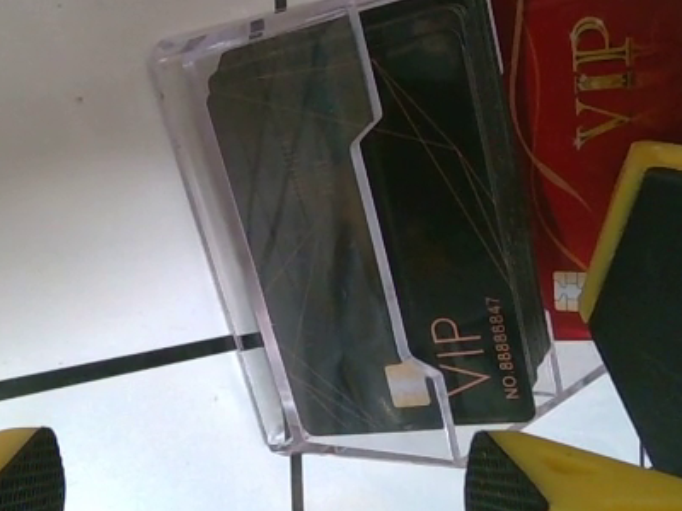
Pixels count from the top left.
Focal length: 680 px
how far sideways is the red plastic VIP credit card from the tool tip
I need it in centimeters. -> right by 7.2
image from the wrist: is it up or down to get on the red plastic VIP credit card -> up
